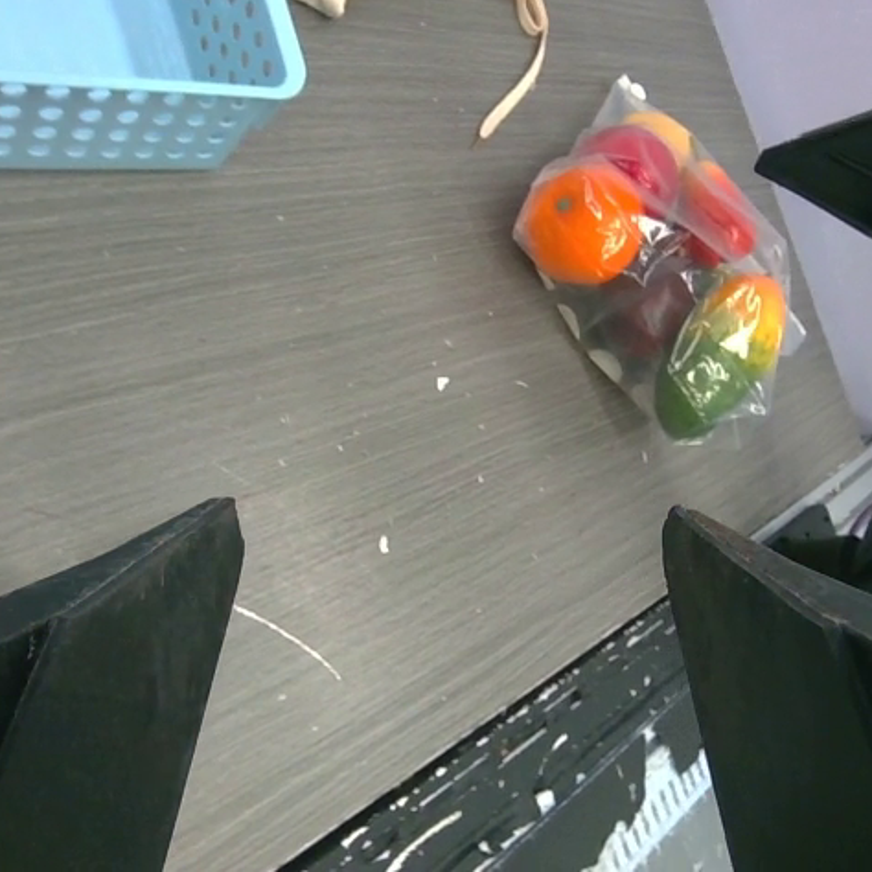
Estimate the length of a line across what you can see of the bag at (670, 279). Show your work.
Physical size ≈ 20.4 cm
Edge pixels: (561, 158), (772, 392)
Apparent size = √((772 − 561)² + (392 − 158)²) = 315 px
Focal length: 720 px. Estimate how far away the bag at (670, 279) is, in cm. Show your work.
Depth = focal length × physical size ÷ apparent size = 720 × 20.4 ÷ 315 = 46.6 cm
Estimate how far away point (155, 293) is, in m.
0.346
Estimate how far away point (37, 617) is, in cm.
8.5
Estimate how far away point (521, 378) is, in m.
0.481
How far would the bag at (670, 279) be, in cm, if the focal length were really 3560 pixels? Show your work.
Depth = focal length × physical size ÷ apparent size = 3560 × 20.4 ÷ 315 = 230.6 cm
